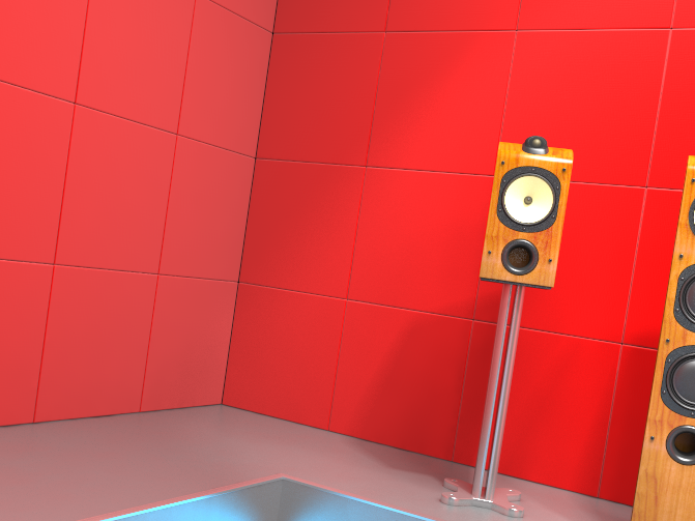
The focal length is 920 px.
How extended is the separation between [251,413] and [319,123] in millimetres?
1156

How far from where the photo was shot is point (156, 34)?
3092 mm

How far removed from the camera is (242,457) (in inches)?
109

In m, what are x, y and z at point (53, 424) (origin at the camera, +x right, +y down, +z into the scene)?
(-0.93, 0.52, 2.83)

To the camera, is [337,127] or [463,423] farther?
[337,127]

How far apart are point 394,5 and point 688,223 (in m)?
1.53

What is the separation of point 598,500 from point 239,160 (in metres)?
1.80

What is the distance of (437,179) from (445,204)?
0.10 meters

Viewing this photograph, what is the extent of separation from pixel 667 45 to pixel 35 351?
219cm

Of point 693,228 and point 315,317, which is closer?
point 693,228

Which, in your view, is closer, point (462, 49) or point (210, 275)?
point (462, 49)

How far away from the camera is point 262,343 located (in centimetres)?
360

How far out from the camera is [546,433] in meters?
3.05

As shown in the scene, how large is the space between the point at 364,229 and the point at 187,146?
0.71 m

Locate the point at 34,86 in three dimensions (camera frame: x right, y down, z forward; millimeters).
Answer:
(-913, -508, 2657)

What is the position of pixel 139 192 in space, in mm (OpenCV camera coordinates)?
(-709, -233, 3103)

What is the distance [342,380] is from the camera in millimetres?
3422

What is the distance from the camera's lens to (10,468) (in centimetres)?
224

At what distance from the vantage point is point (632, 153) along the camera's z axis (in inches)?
118

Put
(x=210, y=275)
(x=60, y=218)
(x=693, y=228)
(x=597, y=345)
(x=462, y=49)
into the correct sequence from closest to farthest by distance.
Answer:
(x=693, y=228) < (x=60, y=218) < (x=597, y=345) < (x=462, y=49) < (x=210, y=275)

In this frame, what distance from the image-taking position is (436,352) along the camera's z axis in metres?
3.25

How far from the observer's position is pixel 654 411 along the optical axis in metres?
2.36

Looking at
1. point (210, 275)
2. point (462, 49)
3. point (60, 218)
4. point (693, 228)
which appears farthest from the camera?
point (210, 275)
